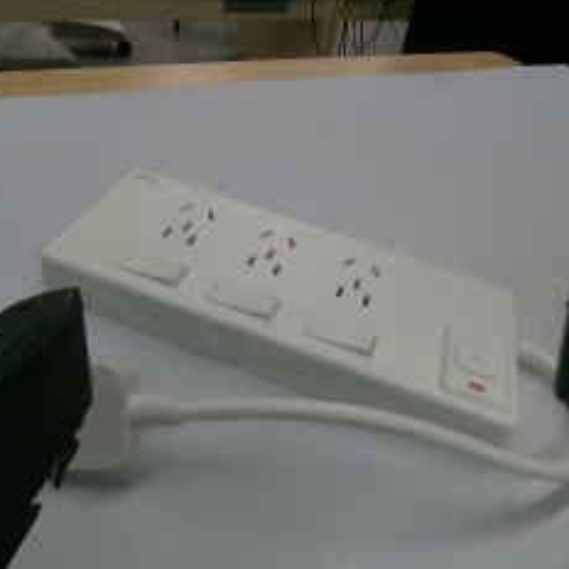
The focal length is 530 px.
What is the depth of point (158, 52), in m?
2.234
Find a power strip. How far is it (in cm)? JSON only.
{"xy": [351, 322], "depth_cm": 23.3}
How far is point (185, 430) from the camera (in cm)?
21.0
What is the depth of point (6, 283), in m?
0.253
